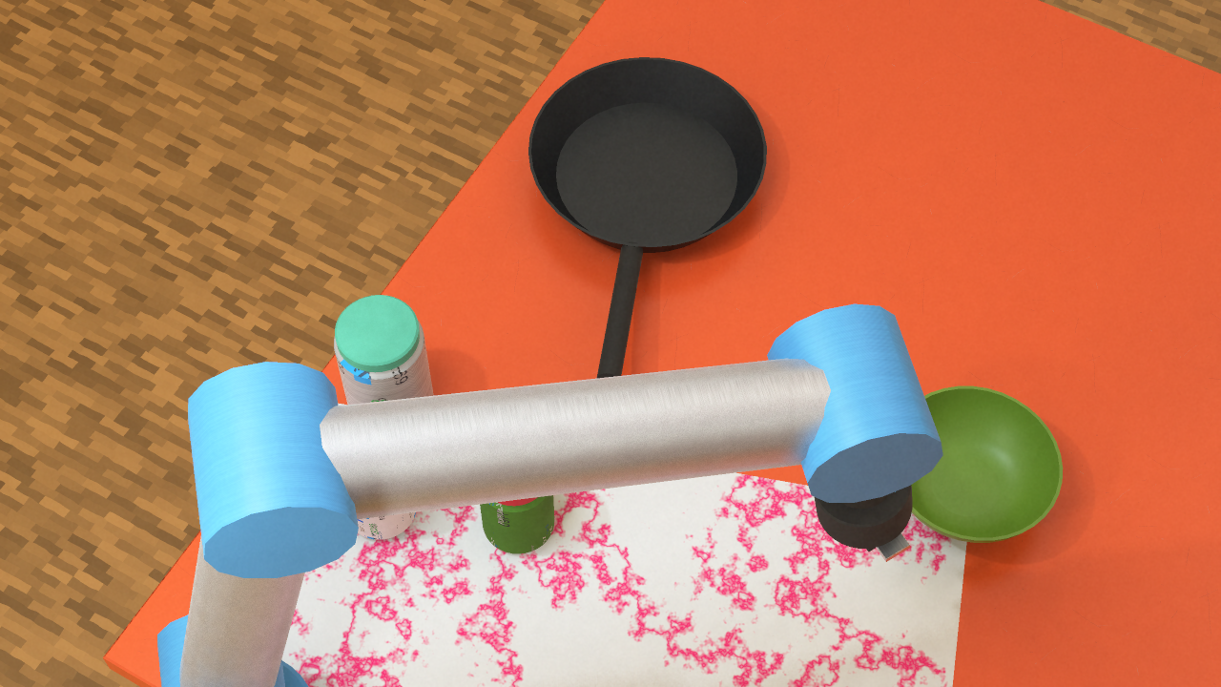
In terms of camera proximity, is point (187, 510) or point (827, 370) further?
point (187, 510)

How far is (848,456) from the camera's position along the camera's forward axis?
1.193 m

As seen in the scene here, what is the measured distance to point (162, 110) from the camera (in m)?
3.049

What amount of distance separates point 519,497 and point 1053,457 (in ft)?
2.071

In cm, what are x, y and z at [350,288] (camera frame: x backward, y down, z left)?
(-286.0, -8.8, 41.9)

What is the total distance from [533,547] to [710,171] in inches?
18.12

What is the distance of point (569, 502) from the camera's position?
1.628 meters

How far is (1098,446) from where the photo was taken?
5.452ft

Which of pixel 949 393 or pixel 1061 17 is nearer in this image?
pixel 949 393

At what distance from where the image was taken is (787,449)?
1.203 metres

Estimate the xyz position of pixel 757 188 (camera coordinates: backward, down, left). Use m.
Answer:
(-1.760, -0.154, -0.146)

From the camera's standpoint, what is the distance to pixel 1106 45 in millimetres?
1918

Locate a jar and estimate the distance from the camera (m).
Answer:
(382, 351), 1.556 m

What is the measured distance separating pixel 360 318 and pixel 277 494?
0.510 meters

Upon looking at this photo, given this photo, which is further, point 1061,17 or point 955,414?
point 1061,17

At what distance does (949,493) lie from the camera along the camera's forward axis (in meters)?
1.630

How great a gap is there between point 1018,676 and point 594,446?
1.885ft

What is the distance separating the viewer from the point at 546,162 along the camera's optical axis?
1.805m
